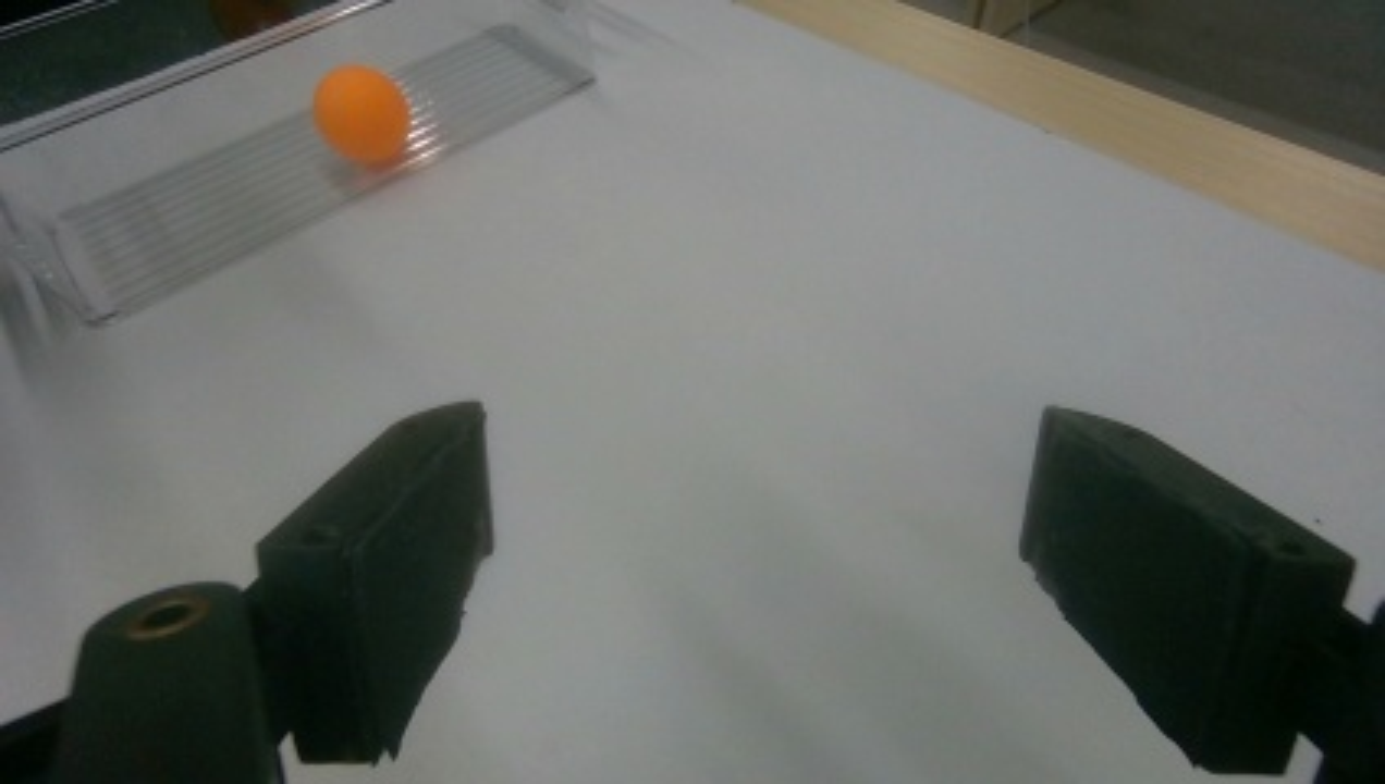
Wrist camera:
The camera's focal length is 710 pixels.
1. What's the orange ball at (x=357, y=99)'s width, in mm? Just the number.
38
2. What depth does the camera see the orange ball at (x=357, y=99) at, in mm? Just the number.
308
